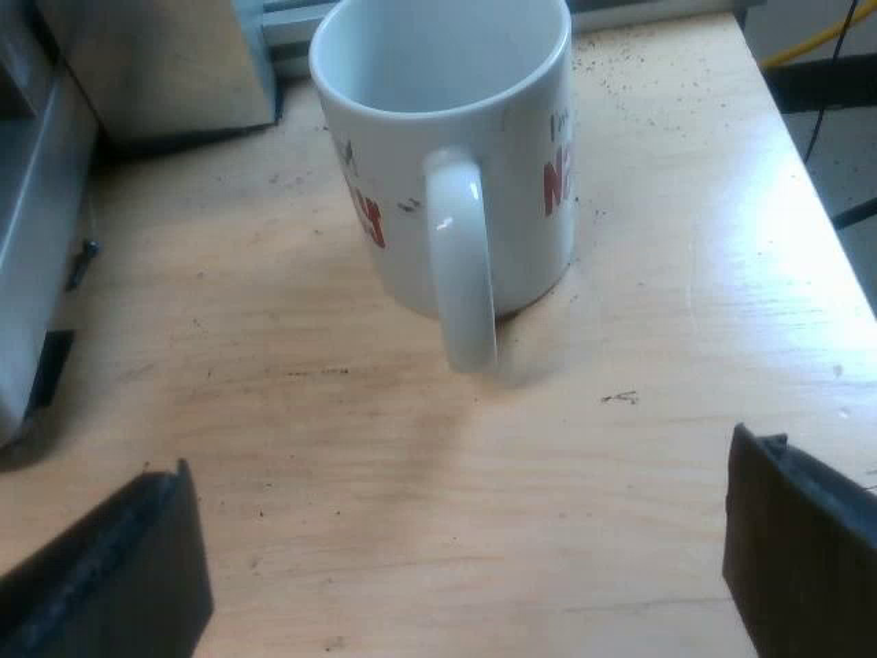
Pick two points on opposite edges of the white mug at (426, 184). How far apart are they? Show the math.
Real size ≈ 7.6 cm
Opposite edges: (347, 186), (572, 183)
Size in the image = √((572 − 347)² + (186 − 183)²) = 225 px
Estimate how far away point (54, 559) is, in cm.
7.6
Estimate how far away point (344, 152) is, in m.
0.263
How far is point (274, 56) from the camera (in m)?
0.401
